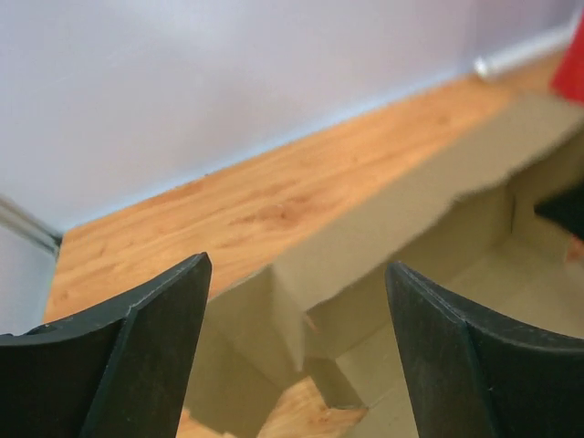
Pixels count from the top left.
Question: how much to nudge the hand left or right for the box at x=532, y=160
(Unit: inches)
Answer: right 6.6

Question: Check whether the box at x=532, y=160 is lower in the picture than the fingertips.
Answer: no

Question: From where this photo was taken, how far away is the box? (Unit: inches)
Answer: 10.0

